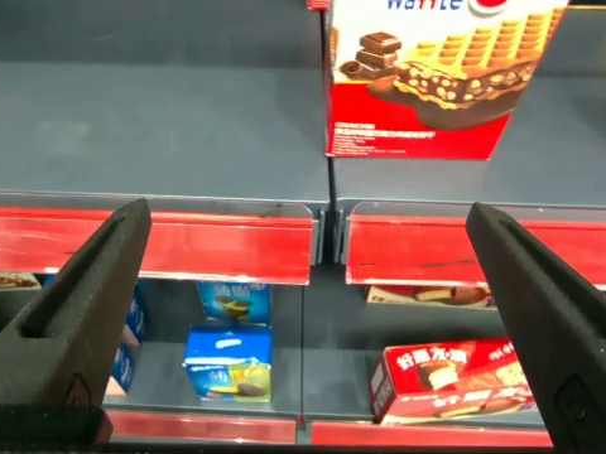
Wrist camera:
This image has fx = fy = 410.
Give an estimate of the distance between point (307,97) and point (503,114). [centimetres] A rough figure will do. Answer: 13cm.
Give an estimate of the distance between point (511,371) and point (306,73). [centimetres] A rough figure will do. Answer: 42cm.
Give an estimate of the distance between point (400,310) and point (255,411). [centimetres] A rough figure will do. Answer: 27cm.
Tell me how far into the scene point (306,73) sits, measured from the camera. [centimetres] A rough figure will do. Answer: 31cm.
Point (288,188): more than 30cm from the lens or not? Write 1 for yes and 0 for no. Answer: 0
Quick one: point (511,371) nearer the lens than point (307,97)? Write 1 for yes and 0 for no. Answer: 0
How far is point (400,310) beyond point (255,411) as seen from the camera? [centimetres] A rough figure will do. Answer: 10cm.
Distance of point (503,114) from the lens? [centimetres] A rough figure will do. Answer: 23cm.
